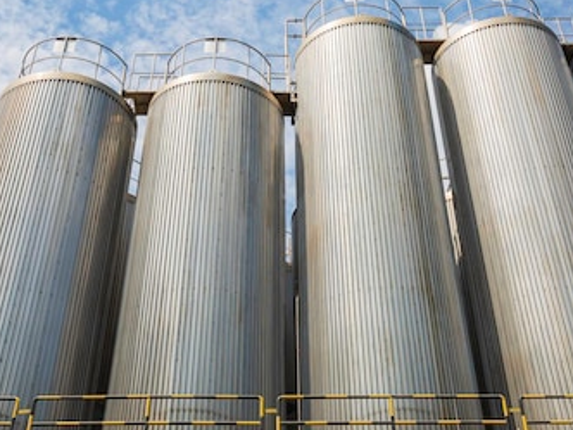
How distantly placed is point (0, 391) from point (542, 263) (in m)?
15.5

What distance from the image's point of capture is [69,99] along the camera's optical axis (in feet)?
76.2

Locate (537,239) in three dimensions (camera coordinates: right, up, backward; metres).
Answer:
(7.47, -0.69, -19.76)

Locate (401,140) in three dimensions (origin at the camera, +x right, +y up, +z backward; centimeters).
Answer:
(374, 244, -2137)

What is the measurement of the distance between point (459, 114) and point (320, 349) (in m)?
10.4

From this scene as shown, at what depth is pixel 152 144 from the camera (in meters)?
23.2

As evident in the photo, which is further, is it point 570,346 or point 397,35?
point 397,35

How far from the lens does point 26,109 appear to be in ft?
74.8

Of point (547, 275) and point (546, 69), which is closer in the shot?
point (547, 275)

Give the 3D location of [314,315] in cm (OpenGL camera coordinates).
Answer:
(83, -289, -1949)

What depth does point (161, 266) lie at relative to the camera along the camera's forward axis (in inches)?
779

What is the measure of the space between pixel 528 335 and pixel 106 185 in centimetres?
1463

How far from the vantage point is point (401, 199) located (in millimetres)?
20174

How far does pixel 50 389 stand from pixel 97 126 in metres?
9.26

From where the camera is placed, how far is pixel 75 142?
2264cm

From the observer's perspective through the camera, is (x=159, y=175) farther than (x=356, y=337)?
Yes

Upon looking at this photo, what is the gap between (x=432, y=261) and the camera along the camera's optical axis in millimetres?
19421

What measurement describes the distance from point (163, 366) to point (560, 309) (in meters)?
11.0

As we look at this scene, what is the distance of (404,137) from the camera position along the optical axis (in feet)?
70.5

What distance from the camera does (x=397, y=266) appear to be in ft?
62.0

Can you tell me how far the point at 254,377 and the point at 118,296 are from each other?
292 inches
